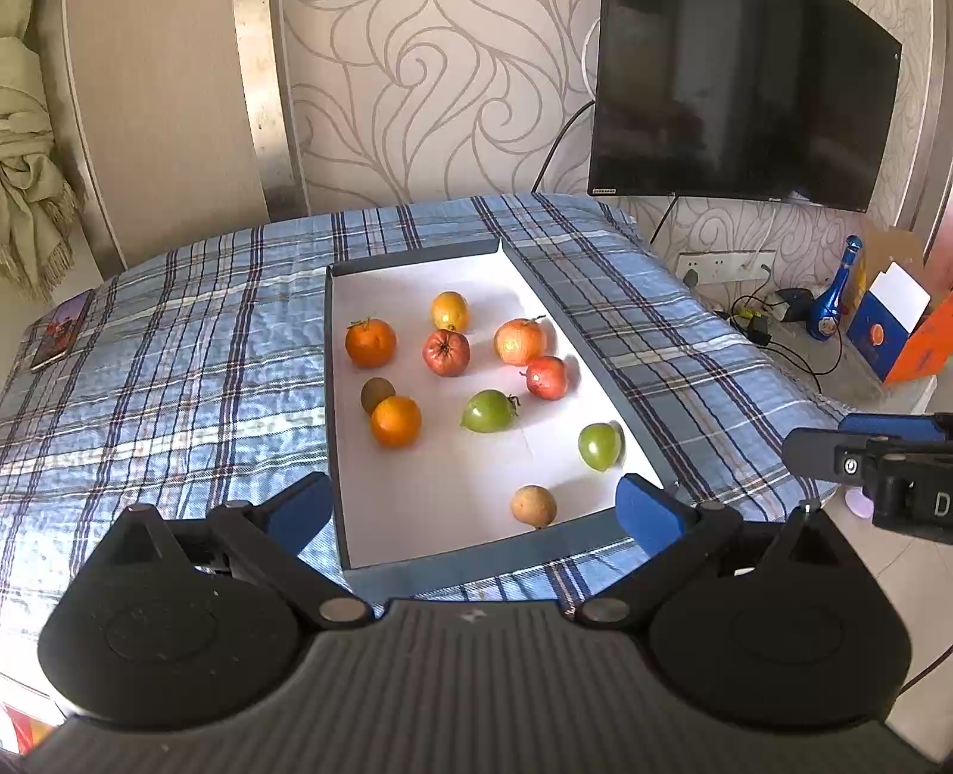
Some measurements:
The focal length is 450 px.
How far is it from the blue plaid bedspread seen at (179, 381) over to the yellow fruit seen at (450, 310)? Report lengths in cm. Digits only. 25.2
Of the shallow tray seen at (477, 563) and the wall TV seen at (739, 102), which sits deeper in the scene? wall TV
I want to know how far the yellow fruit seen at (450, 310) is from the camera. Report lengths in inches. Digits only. 13.7
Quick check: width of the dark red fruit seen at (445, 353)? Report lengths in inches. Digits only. 1.3
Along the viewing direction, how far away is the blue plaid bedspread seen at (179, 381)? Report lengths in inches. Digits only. 13.2
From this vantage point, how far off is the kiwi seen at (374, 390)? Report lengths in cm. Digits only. 29.0
